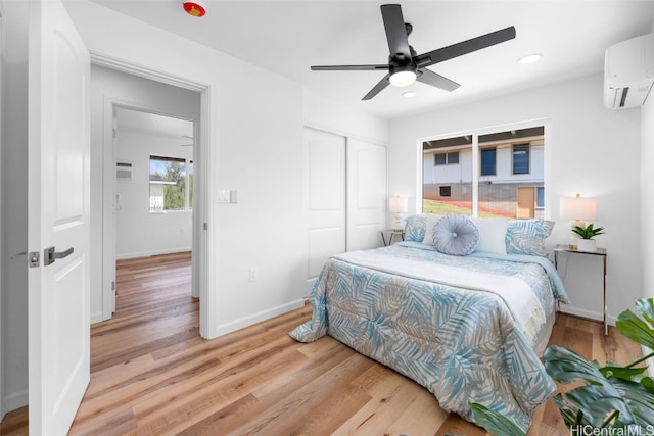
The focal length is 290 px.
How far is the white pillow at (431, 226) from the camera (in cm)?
332.2
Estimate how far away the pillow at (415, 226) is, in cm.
355.3
